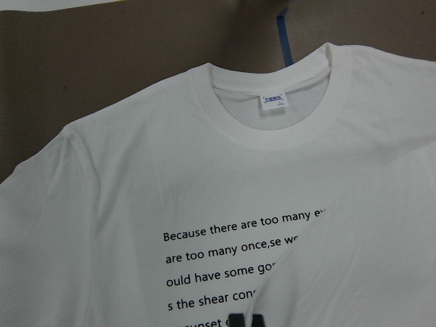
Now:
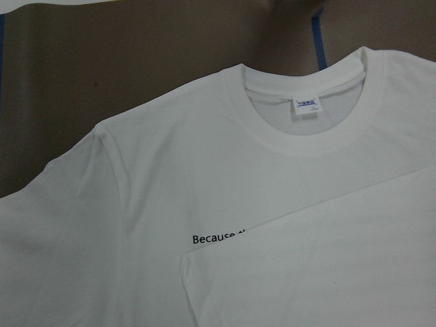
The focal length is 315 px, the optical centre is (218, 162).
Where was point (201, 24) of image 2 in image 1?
[169, 25]
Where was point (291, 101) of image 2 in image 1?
[258, 97]
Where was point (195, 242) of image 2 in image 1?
[164, 239]
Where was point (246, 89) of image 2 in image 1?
[214, 87]
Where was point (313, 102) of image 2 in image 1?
[279, 97]
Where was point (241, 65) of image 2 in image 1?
[208, 64]
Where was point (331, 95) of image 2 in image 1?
[297, 90]
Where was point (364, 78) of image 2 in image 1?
[329, 73]
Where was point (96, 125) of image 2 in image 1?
[64, 126]
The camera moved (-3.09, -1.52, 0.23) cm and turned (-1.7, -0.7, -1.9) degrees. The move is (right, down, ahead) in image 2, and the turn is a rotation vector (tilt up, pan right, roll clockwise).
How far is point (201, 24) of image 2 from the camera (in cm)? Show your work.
Same point in image 1: (169, 25)
Lens distortion: small
With the camera's turn undone = (169, 25) rotated by (1.7, 0.7, 1.9) degrees = (177, 12)
Shift in x = 177 - 201 = -24 px
Pixels from centre = 177 - 218 = -41 px
Depth = (focal length × move right - pixels from centre × move ahead) / shift = (315 × (-3.09) - (-41) × 0.23) / (-24) = (-973.35 - (-9.43)) / (-24) = -963.92 / (-24) = 40.2 cm
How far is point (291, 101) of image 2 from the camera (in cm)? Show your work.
Same point in image 1: (258, 97)
Lens distortion: small
With the camera's turn undone = (258, 97) rotated by (1.7, 0.7, 1.9) degrees = (264, 89)
Shift in x = 264 - 291 = -27 px
Pixels from centre = 264 - 218 = 46 px
Depth = (focal length × move right - pixels from centre × move ahead) / shift = (315 × (-3.09) - 46 × 0.23) / (-27) = (-973.35 - 10.58) / (-27) = -983.93 / (-27) = 36.4 cm
